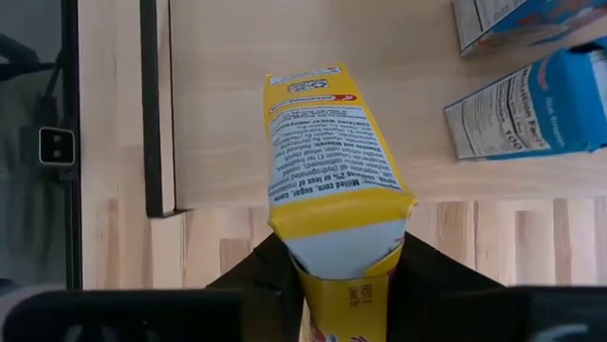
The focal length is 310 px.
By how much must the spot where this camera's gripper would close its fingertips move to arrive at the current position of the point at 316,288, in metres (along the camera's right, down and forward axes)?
(-0.009, 0.009, -0.036)

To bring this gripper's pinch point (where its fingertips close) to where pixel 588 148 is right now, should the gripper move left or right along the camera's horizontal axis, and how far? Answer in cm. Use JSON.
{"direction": "right", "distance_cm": 8.5}

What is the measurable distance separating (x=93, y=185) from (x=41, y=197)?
0.072m

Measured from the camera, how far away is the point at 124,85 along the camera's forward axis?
0.392 m

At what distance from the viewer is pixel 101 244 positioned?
0.392 m

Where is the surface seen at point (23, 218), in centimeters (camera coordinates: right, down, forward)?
(-37.3, 6.2, 39.7)

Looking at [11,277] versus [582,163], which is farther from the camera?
[11,277]

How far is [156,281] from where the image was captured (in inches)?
15.20

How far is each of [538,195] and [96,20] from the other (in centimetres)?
51.9

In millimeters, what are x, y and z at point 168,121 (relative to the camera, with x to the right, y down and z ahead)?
(-108, -38, 234)

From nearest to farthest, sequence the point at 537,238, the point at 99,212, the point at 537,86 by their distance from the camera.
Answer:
the point at 537,86
the point at 537,238
the point at 99,212

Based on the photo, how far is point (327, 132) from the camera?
87 mm

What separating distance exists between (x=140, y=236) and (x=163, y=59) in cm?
24.9

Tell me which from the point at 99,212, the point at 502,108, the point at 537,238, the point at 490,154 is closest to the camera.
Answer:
the point at 502,108

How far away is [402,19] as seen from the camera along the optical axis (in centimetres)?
22.3

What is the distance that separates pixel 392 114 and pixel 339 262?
173 mm

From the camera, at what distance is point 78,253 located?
395mm

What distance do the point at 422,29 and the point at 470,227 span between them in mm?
244

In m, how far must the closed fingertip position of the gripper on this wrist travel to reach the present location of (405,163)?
0.130

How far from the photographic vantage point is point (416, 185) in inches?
8.74

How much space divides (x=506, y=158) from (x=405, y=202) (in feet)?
0.393

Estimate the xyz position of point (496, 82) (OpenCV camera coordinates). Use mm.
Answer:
(92, -44, 151)

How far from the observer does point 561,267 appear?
35.4cm

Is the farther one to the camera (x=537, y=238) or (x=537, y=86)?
(x=537, y=238)

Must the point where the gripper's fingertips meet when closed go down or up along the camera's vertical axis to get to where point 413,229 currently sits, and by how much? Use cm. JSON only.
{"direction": "down", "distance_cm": 5.0}

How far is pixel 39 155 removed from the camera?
1.122 feet

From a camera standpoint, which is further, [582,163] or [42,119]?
[42,119]
